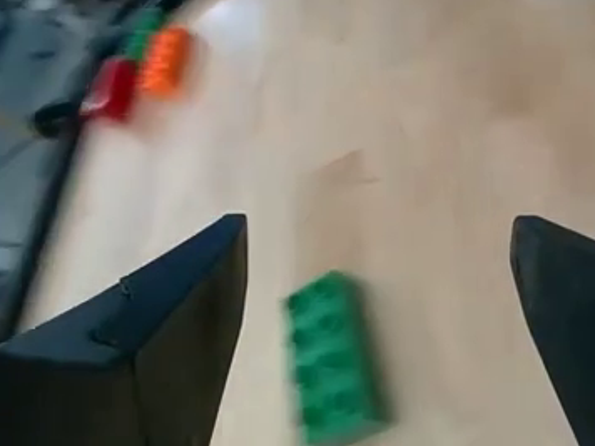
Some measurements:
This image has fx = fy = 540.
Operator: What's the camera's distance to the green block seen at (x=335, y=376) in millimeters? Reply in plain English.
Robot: Approximately 210 mm.
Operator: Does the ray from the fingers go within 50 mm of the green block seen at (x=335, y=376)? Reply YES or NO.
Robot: NO.
